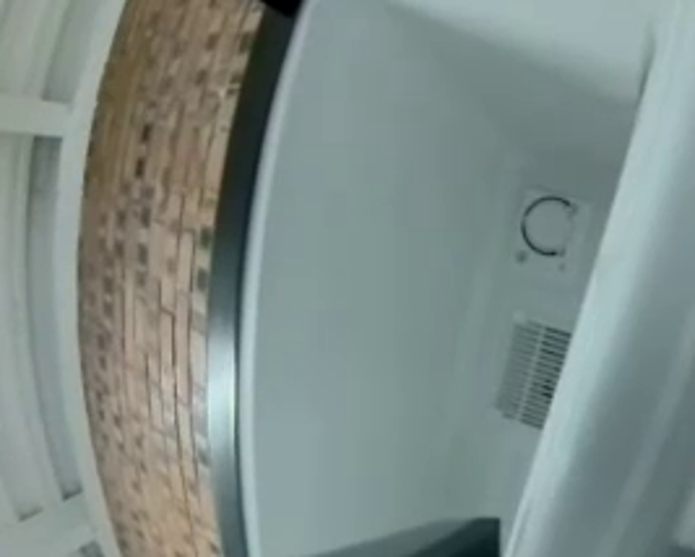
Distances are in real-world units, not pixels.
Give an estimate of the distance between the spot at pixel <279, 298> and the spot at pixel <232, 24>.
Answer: approx. 776 mm
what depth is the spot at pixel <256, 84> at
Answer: approx. 144 mm
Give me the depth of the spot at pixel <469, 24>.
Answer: approx. 128 mm
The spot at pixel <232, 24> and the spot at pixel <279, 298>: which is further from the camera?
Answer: the spot at pixel <232, 24>
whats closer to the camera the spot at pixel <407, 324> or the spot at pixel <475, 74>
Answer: the spot at pixel <475, 74>
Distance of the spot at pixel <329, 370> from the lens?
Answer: approx. 180 mm
